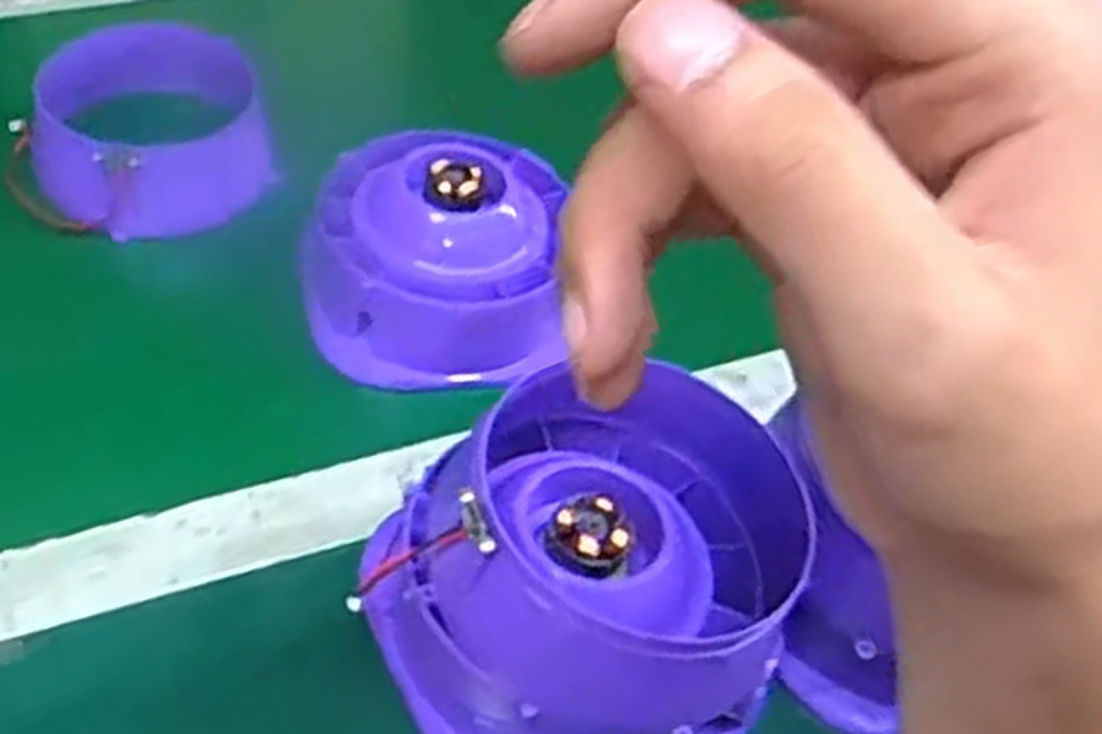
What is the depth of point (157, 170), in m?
0.590
